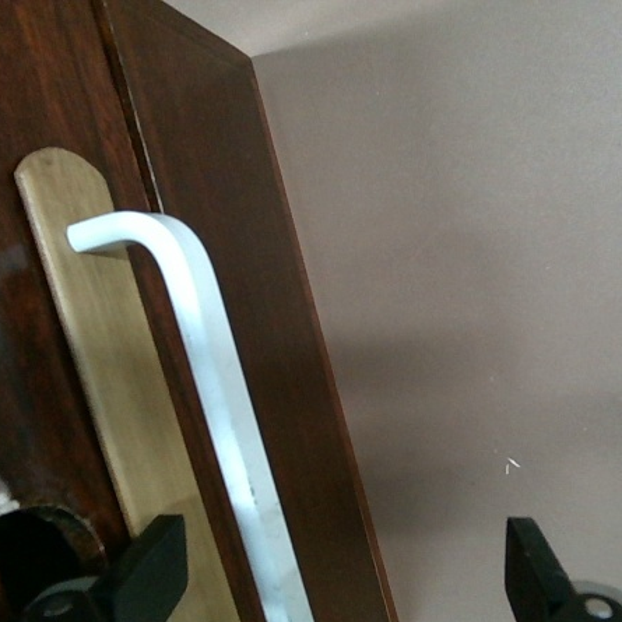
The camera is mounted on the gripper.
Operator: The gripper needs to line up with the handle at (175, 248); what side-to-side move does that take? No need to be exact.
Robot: Left by 0.04 m.
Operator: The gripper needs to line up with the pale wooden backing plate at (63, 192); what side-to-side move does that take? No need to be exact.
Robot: Left by 0.07 m.
